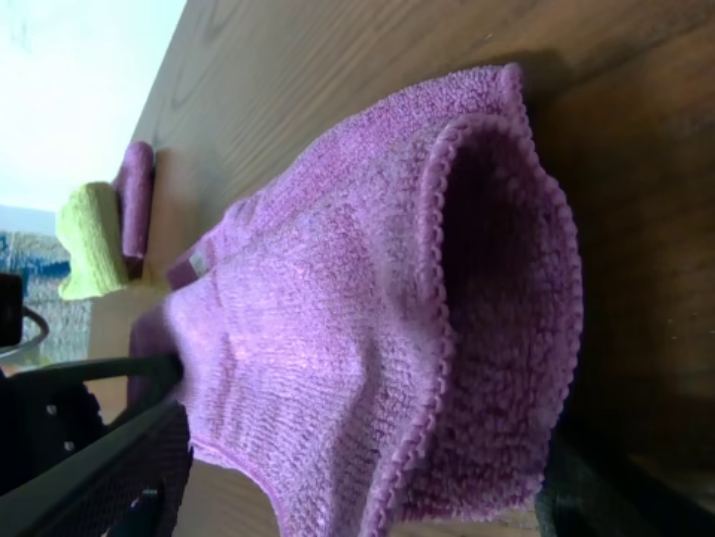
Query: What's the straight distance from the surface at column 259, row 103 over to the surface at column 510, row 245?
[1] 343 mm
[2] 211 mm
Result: 2
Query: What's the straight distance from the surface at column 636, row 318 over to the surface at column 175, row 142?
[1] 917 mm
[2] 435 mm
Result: 2
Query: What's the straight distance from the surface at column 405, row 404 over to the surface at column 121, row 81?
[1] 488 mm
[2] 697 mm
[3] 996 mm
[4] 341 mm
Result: 2
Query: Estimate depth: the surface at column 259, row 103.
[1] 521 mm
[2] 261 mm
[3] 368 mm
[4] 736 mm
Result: 2
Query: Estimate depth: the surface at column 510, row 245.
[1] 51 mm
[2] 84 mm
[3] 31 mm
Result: 2
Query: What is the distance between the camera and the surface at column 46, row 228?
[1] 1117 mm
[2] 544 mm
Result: 1
